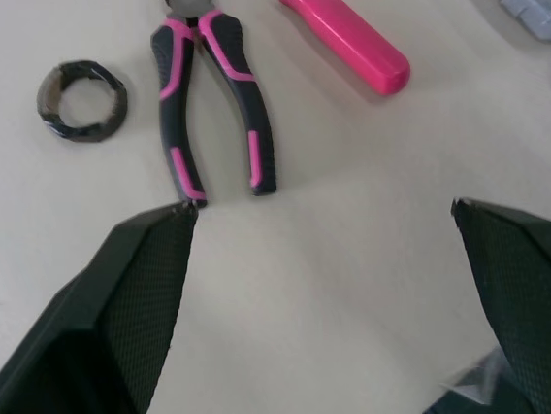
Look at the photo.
> If each half of the frame held a separate inventory, which half's inventory, right or left, would contain the black tape roll?
left
> Which way should the black tape roll slide to reach the nearer side edge of the photo, right or left?
left
